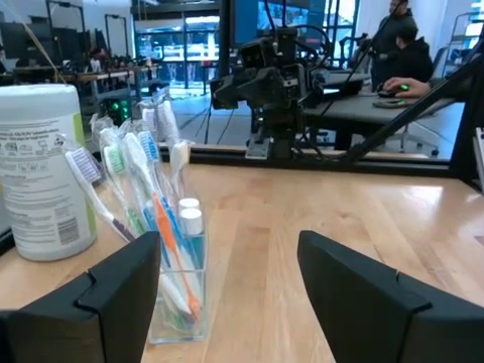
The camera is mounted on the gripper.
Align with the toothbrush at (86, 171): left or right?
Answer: left
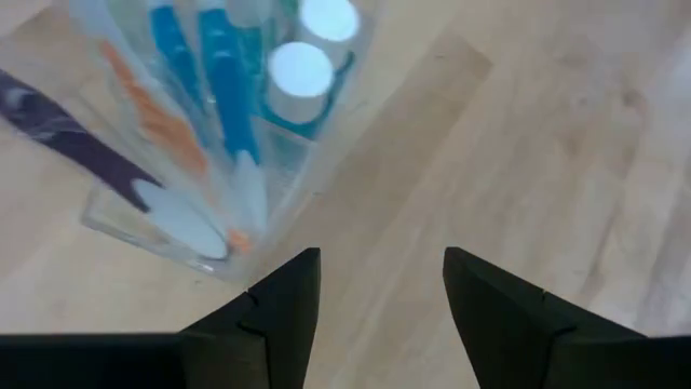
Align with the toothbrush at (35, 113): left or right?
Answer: left
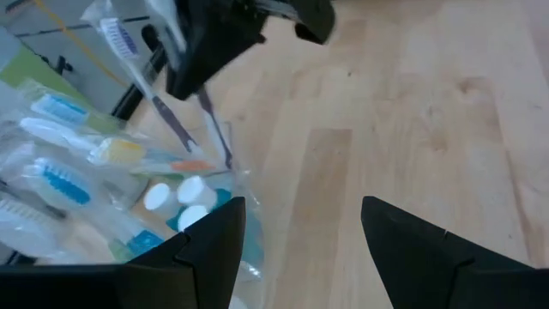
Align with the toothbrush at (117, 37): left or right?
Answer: left
